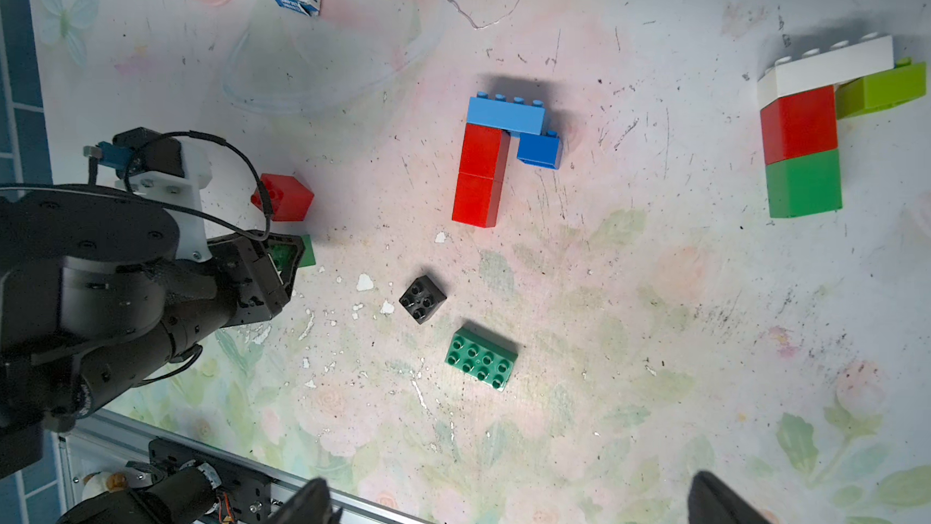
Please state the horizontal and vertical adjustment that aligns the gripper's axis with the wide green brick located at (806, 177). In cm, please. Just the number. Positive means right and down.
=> [21.0, -3.3]
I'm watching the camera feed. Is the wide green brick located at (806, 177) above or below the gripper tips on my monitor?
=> above
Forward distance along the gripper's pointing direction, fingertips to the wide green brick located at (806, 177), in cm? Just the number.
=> 19.8
